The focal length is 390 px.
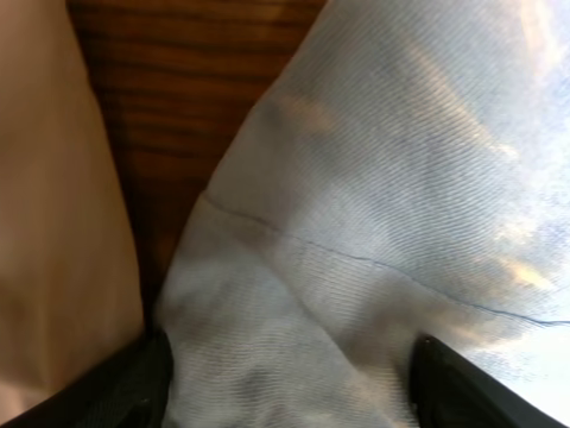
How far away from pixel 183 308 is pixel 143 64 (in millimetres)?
54

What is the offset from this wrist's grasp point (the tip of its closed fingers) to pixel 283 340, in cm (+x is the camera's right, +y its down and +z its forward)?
(-0.2, -0.5, -0.6)

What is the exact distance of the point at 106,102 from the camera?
0.083 meters

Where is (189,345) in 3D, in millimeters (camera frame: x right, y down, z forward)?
(-21, 30, 87)

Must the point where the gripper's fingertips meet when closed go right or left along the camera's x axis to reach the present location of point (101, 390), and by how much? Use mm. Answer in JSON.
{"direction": "left", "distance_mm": 32}

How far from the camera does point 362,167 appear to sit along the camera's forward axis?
7.9cm

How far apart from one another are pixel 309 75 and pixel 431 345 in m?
0.065

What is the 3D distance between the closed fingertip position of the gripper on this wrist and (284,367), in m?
0.006

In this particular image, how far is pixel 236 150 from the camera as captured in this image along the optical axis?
0.277 ft

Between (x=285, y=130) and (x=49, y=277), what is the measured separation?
5.5 centimetres

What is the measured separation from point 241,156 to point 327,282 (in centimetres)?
3.4

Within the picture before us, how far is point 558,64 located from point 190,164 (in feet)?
0.258

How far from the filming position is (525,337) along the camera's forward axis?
0.091 metres

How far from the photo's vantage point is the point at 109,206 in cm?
8.0

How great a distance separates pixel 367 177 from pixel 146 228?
0.167 feet

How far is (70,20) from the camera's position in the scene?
79 mm

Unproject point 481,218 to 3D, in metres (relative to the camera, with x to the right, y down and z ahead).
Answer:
(0.042, 0.001, 0.081)

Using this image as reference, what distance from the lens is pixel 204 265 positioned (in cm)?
8.8

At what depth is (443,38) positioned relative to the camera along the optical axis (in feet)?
0.243

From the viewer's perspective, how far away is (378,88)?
7.6 cm

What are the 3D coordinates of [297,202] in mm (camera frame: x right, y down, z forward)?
(3, -2, 82)
